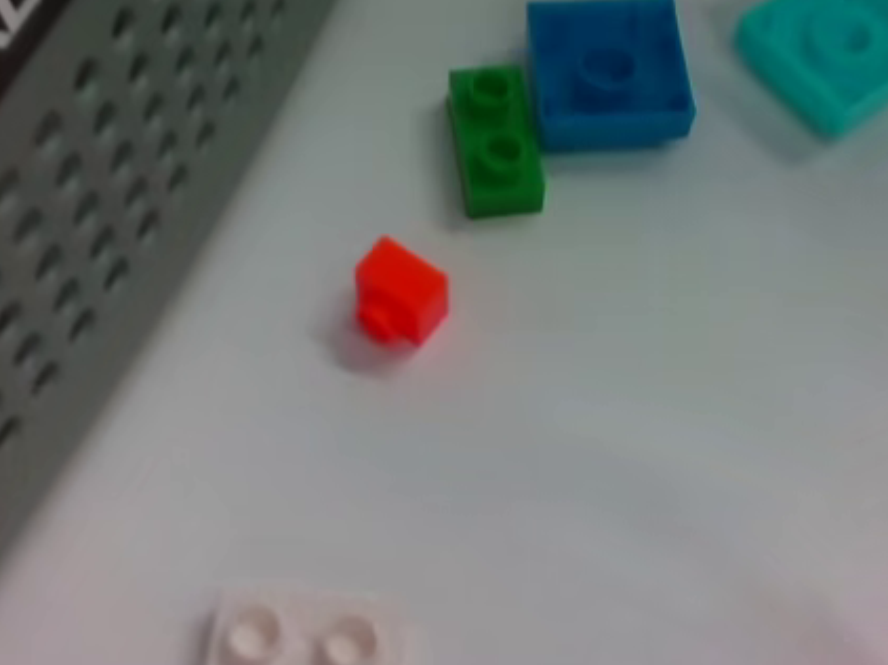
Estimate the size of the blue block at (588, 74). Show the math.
Physical span: about 3.2 cm
Opposite edges: (533, 78), (684, 69)
Apparent span = sqrt((684 - 533)^2 + (78 - 69)^2) = 151 px
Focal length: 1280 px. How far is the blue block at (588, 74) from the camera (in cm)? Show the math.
Distance from the camera = focal length * physical span / apparent span = 1280 * 3.2 / 151 = 27.1 cm
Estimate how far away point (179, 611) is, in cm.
22.3
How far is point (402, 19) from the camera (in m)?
0.288
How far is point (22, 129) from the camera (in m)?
0.169
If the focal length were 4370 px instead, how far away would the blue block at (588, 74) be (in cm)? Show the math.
Distance from the camera = focal length * physical span / apparent span = 4370 * 3.2 / 151 = 92.6 cm
